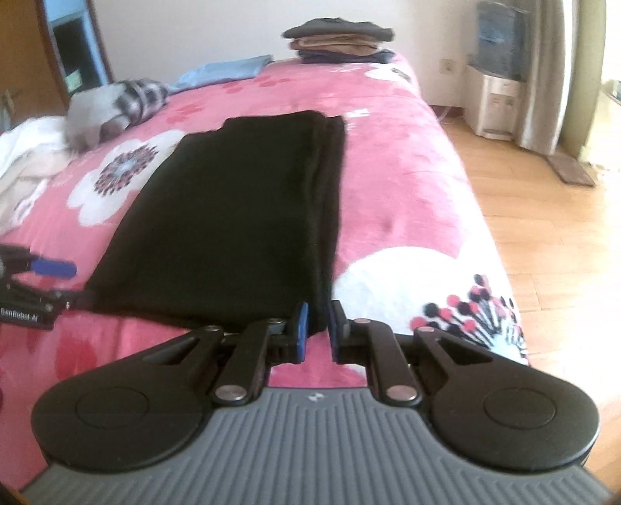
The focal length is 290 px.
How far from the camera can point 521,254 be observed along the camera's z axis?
0.79 meters

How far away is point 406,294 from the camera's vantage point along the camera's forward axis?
0.598 feet

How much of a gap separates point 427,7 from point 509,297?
1600mm

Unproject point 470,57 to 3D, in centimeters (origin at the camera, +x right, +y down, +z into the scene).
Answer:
(85.9, -102.9, 119.4)

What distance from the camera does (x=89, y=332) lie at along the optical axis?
0.19 metres

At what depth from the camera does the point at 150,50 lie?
1.37 metres

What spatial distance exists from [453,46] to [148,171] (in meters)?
1.61

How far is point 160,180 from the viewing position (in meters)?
0.31

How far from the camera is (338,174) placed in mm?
273

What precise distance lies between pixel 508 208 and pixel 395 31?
1.07 metres

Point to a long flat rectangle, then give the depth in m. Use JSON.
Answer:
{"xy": [232, 217], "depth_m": 0.237}

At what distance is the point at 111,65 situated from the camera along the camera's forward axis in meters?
1.43

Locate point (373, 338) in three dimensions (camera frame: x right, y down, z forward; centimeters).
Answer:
(1.7, 2.8, 8.2)

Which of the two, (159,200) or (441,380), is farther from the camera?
(159,200)

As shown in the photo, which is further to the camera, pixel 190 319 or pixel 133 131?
pixel 133 131

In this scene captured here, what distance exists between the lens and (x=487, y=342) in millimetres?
151

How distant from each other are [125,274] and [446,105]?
1762 mm

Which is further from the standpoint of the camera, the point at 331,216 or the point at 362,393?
the point at 331,216
